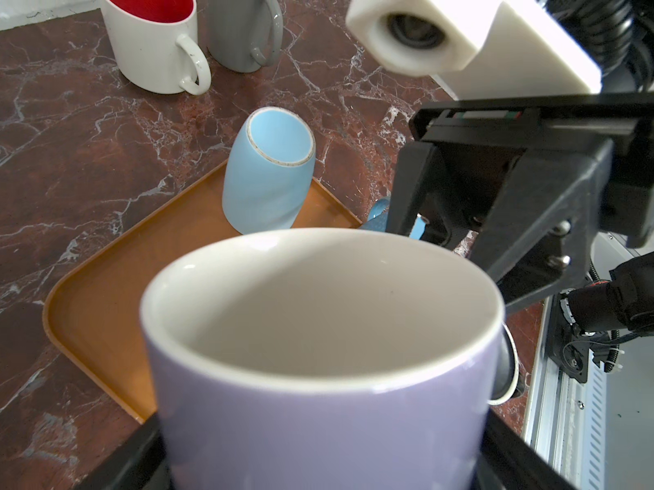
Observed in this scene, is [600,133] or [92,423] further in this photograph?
[92,423]

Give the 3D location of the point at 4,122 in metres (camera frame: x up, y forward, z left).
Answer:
(0.104, 0.247, 0.293)

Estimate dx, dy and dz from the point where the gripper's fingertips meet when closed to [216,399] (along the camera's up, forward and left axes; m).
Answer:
(0.028, -0.051, 0.016)

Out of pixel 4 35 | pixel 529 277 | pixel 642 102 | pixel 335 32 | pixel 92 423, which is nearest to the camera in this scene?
pixel 642 102

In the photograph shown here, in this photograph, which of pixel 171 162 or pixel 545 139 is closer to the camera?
pixel 545 139

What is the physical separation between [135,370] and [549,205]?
27.8 cm

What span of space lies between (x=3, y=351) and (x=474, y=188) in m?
0.326

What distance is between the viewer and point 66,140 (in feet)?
0.858

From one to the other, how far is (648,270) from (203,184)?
0.538m

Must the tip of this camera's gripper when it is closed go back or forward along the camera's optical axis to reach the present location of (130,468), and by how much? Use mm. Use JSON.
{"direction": "back", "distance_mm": 34}

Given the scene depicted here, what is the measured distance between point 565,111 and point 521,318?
39.7 cm

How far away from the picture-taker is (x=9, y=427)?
184mm

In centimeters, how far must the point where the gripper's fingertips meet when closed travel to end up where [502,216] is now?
8.9

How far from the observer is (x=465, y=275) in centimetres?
8.2

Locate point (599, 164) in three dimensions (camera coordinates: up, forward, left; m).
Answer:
(0.024, 0.089, -0.088)

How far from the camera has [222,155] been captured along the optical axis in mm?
321

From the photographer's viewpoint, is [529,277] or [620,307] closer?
[529,277]

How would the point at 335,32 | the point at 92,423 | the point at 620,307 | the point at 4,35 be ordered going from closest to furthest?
the point at 92,423 → the point at 4,35 → the point at 620,307 → the point at 335,32

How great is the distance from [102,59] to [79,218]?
18.8 cm

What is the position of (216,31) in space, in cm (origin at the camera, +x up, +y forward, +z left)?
(24.8, 34.0, 13.8)

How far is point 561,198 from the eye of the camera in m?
0.090

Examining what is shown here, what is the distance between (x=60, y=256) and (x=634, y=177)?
359mm

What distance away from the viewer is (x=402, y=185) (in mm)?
137

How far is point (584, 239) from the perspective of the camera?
0.356ft

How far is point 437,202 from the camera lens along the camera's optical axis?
144 millimetres

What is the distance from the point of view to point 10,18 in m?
0.295

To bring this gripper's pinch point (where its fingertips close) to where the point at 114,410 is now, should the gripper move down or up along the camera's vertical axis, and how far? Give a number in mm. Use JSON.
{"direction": "down", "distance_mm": 66}
